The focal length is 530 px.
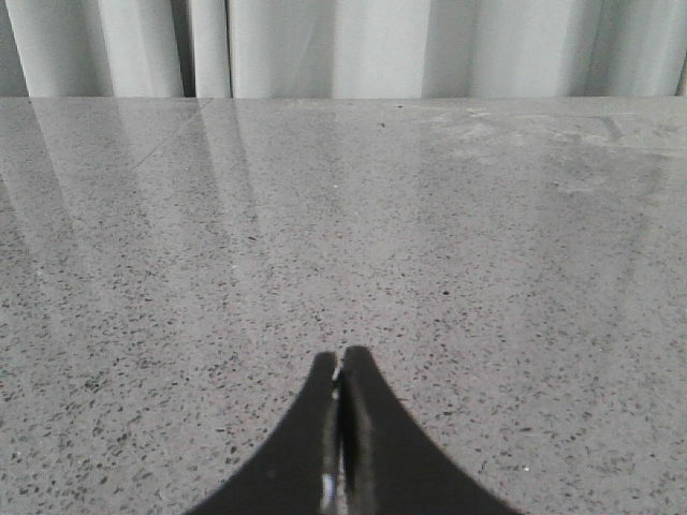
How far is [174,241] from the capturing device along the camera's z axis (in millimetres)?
326

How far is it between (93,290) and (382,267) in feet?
0.508

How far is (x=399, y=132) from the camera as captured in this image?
51.8 centimetres

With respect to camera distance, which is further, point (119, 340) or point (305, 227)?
point (305, 227)

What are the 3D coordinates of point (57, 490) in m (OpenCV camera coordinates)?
(-0.093, 0.081, 0.176)

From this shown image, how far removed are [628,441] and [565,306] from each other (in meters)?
0.083

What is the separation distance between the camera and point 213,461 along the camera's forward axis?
0.185 meters

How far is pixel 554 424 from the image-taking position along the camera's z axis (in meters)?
0.197

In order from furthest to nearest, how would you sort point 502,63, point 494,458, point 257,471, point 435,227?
point 502,63 > point 435,227 > point 494,458 > point 257,471

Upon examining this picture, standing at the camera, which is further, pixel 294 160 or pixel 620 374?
pixel 294 160

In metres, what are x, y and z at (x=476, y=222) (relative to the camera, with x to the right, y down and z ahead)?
(0.088, -0.015, 0.344)

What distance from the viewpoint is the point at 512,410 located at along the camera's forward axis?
203 mm

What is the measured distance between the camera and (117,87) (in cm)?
66.4

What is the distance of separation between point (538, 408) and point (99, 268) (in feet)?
0.777

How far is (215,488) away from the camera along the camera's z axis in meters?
0.175

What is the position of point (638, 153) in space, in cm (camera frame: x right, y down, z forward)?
(25.3, -7.7, 45.3)

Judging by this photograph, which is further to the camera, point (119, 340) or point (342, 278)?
point (342, 278)

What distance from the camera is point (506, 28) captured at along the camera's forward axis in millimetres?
606

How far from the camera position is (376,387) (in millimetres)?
94

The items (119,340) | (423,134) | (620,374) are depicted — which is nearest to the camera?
(620,374)

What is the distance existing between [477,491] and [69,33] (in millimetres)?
735

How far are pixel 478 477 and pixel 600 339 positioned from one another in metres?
0.100

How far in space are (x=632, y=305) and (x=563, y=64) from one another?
0.439 m
